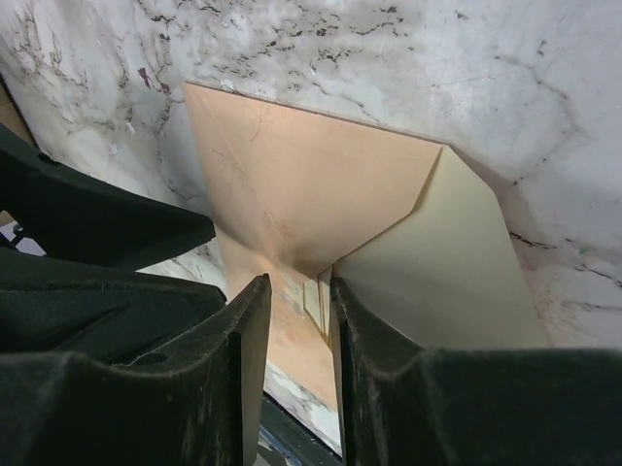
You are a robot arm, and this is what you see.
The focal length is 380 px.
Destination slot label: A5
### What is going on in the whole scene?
A gripper with dark fingers is positioned over a peach and cream paper envelope. The envelope rests on a pale surface with grey marble veining, and more dark gripper parts show along the left and bottom of the view.

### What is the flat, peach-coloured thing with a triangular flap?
A paper envelope

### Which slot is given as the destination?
A5

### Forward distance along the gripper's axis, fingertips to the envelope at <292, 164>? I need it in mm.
25 millimetres

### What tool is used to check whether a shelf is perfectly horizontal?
A spirit level

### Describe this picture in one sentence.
Black gripper fingers are reaching over an open paper envelope that lies on a white marble-patterned surface.

